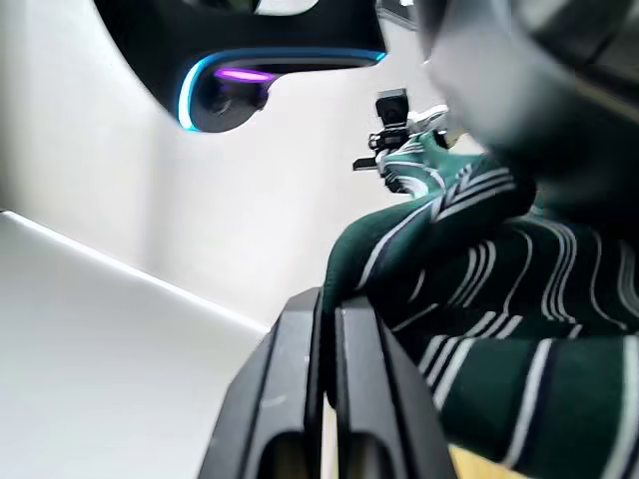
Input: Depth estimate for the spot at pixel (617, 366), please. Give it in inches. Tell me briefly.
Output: It's roughly 2.3in from the lens.
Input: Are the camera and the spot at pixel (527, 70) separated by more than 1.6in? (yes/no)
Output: Yes
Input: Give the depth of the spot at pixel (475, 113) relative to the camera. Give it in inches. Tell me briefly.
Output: The spot at pixel (475, 113) sits about 3.8in away.
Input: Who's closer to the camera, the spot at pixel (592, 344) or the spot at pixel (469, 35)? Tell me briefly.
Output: Should be the spot at pixel (592, 344).
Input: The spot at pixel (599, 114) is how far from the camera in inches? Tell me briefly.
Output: Somewhere near 2.8in.
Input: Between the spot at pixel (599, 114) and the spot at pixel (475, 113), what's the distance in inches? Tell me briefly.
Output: 1.3in
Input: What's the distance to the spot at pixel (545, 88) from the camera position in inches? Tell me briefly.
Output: Looks like 3.0in.
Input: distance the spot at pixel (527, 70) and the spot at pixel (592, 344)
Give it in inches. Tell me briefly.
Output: Close to 2.6in.
